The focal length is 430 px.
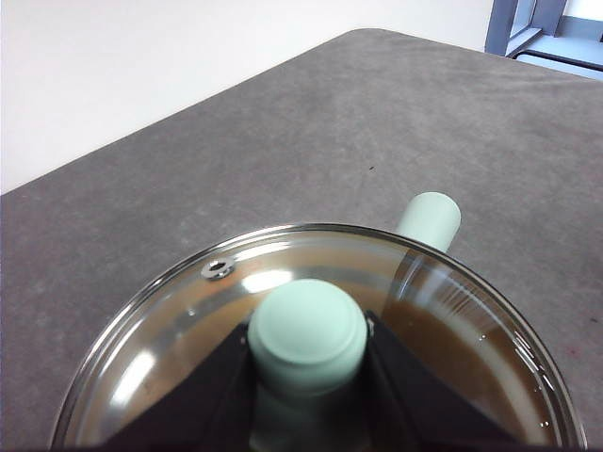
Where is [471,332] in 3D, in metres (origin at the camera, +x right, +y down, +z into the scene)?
(0.060, 0.039, 0.158)

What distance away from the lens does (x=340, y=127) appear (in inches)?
21.65

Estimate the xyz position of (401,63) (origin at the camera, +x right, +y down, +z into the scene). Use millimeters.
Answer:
(148, -260, 685)

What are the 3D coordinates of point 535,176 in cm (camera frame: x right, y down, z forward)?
(24.0, -5.3, 45.5)

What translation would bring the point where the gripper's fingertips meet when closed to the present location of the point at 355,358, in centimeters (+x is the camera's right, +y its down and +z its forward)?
(1.1, 0.5, -3.0)

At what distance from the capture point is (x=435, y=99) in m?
0.591

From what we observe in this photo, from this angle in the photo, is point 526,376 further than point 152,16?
No

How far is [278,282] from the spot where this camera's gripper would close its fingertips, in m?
0.047

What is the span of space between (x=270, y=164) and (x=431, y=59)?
0.365 m

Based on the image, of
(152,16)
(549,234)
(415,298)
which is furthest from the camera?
(152,16)

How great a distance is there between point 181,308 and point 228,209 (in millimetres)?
279

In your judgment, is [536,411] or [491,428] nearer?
[491,428]

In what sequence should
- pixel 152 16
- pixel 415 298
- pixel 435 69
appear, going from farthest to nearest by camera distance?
pixel 435 69 → pixel 152 16 → pixel 415 298

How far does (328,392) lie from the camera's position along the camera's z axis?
10.2cm

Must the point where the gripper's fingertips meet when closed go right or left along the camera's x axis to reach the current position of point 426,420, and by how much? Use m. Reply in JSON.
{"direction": "right", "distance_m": 0.020}

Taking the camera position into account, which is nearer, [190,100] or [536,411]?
[536,411]

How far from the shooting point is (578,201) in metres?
0.422

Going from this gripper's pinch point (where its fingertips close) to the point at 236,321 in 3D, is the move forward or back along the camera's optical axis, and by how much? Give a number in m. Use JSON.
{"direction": "forward", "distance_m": 0.034}

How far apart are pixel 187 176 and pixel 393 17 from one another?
2.072ft

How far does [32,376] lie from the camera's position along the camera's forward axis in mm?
310

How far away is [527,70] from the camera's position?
0.642 m

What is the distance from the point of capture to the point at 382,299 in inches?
6.81

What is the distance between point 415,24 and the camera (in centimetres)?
96.3

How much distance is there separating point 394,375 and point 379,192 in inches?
14.71

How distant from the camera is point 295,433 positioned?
0.349 feet

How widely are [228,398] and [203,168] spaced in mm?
437

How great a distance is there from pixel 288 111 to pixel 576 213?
1.189 feet
